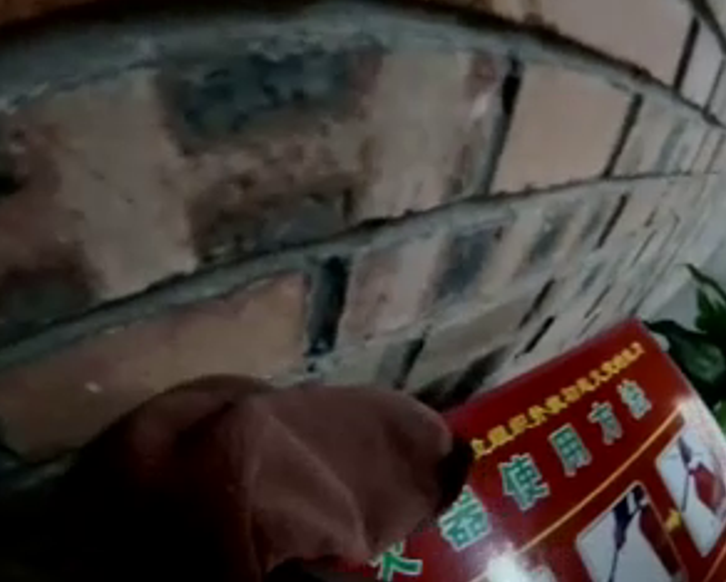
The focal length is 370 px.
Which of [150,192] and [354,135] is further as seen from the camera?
[354,135]

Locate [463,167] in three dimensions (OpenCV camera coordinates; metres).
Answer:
(0.033, -0.040, 0.129)

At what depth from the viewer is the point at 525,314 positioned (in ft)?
0.914

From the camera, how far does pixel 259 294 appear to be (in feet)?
0.349

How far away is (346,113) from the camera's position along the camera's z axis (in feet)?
0.292

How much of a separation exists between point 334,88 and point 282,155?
19 millimetres

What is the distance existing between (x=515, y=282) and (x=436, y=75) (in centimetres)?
14.9

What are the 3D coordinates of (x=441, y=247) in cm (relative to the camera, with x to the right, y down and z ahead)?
(3.0, -1.7, 15.2)

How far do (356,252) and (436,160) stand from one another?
0.036 meters

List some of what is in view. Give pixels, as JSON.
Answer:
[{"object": "reddish cloth", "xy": [274, 463]}]

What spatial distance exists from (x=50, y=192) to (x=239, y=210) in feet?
0.136

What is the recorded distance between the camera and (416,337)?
190 millimetres

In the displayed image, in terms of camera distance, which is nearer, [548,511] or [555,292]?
[548,511]

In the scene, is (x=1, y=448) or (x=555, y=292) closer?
(x=1, y=448)

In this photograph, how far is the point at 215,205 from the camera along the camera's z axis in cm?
8.0

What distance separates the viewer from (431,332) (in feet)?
0.647

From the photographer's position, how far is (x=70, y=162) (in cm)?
5.4

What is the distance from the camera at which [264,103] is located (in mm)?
75
